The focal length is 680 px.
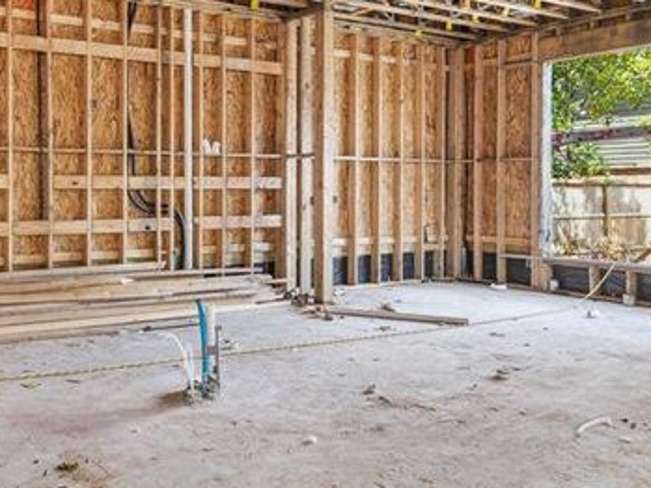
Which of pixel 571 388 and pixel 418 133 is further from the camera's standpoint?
pixel 418 133

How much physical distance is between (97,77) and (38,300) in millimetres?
2928

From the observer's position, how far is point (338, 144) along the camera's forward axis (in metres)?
10.7

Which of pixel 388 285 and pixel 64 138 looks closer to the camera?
pixel 64 138

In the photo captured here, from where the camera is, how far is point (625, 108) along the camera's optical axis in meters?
17.9

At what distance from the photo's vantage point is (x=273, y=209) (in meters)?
9.91

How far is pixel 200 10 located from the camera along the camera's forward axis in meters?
8.73

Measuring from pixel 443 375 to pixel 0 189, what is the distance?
5096 millimetres

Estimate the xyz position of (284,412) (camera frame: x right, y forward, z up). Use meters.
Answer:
(-0.33, 4.78, -1.12)

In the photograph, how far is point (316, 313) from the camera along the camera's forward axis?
8.71 m

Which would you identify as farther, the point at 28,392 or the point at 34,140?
the point at 34,140

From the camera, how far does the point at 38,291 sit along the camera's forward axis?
7061 mm

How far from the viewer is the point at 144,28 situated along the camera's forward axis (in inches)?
329

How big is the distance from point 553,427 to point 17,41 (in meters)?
6.50

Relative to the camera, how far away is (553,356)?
6.88 metres

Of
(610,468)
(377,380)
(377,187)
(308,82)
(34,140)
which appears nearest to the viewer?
(610,468)

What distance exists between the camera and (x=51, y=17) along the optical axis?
7.43 metres

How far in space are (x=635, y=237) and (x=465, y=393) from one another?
9.87 meters

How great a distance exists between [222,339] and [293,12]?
15.9 feet

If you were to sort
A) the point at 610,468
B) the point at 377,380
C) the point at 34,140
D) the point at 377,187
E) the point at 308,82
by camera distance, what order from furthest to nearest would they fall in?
the point at 377,187
the point at 308,82
the point at 34,140
the point at 377,380
the point at 610,468

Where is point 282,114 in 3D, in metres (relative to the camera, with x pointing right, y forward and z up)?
(-0.68, 9.65, 1.87)

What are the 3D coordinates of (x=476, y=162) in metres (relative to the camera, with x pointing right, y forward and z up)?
(2.33, 11.91, 1.40)

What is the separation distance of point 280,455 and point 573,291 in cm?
802
